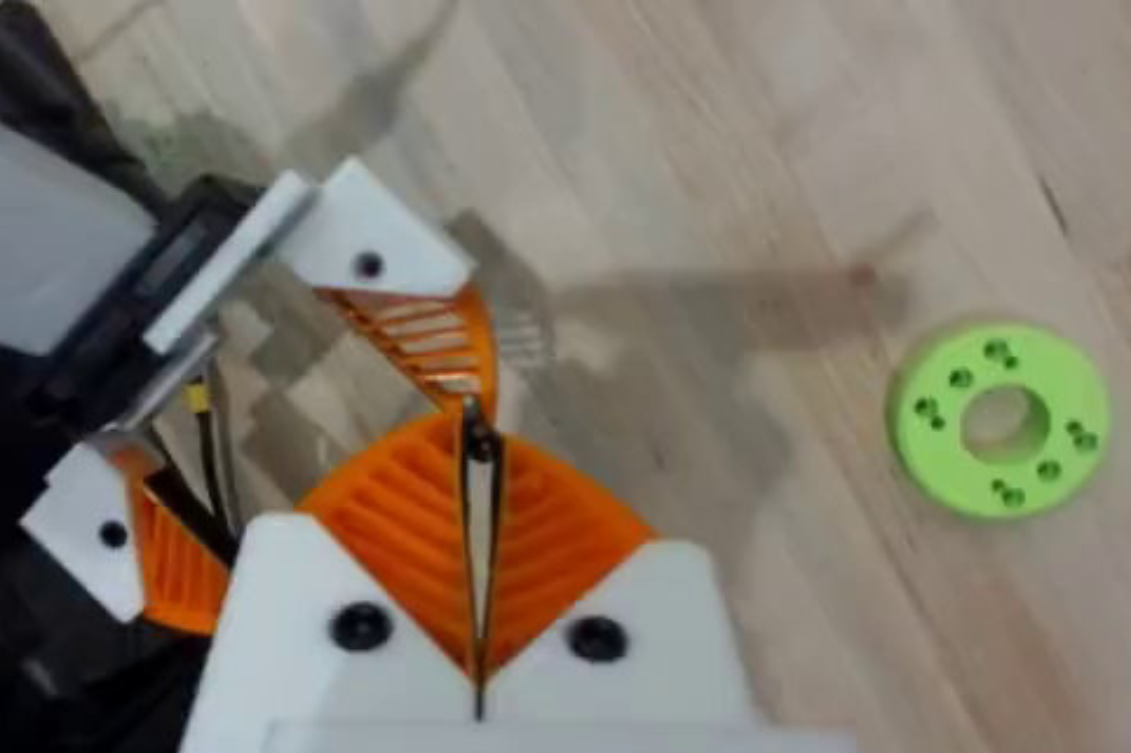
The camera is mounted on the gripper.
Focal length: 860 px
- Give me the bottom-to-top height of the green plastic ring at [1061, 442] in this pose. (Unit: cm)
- I'd say 2.1 cm.
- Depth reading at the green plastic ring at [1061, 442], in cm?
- It's roughly 38.4 cm from the lens.
